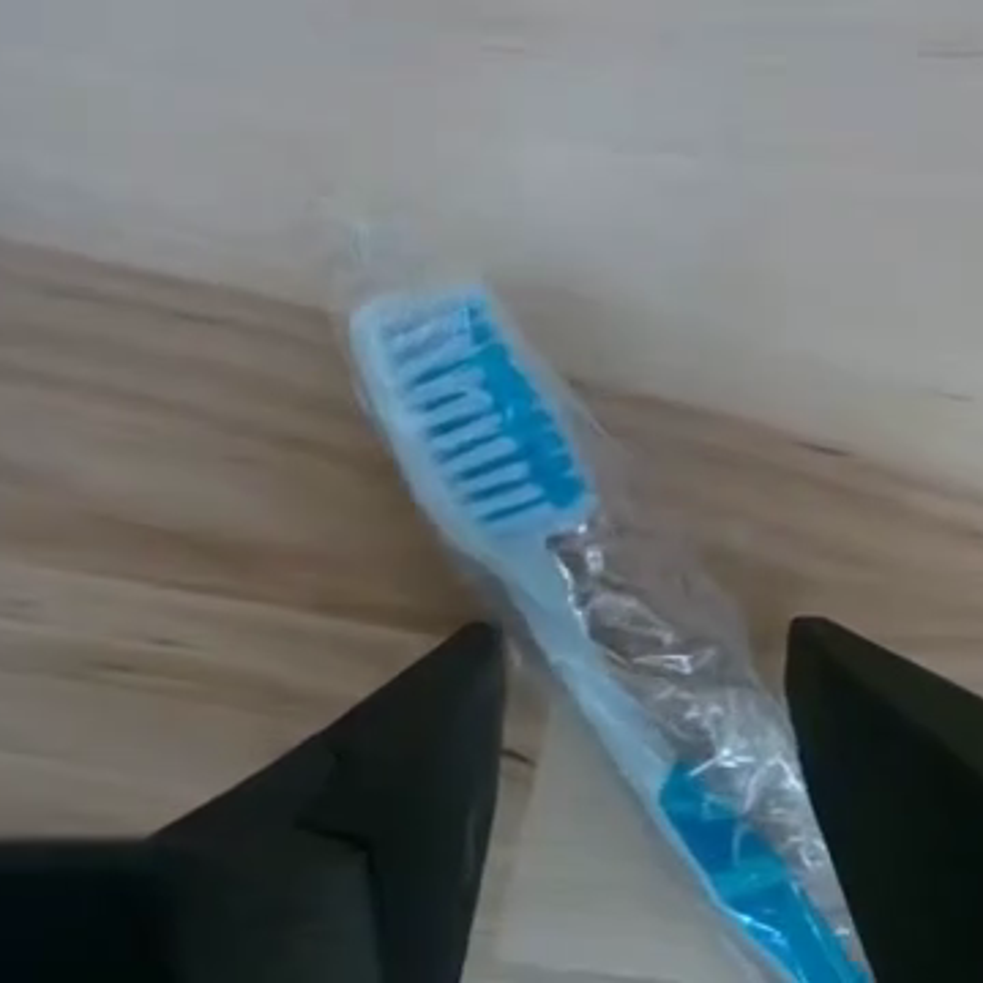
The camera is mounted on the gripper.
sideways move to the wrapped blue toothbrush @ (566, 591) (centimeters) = 1 to the left
